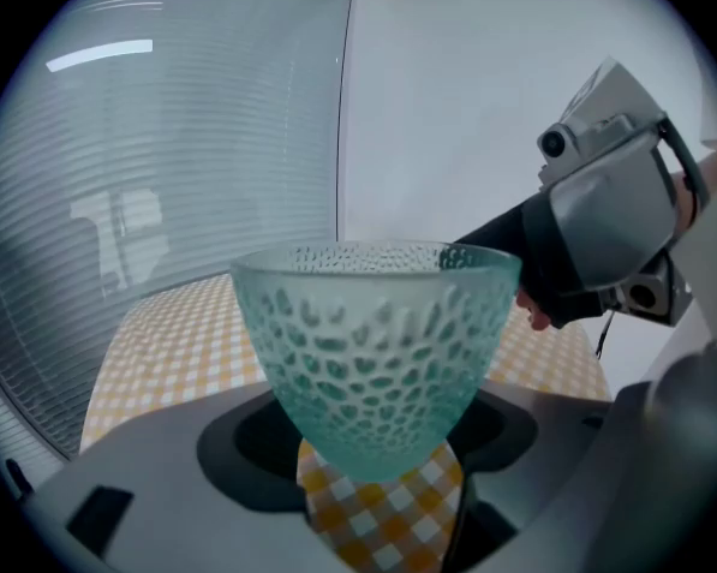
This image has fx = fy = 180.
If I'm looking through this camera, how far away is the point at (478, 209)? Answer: It's about 404 mm away.
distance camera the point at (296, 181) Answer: Approximately 429 mm.
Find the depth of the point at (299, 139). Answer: Roughly 389 mm from the viewpoint.
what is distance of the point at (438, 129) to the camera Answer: That's 363 mm.
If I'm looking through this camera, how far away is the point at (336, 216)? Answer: It's roughly 546 mm from the lens.
